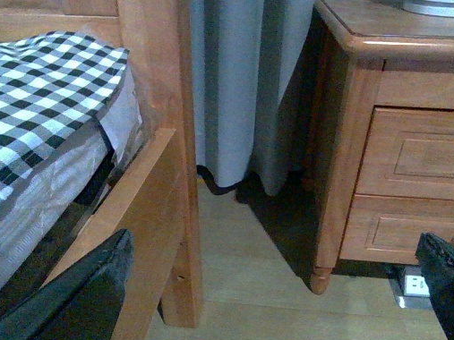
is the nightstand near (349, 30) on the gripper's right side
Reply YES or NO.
YES

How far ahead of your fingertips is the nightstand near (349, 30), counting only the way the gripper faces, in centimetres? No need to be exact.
38

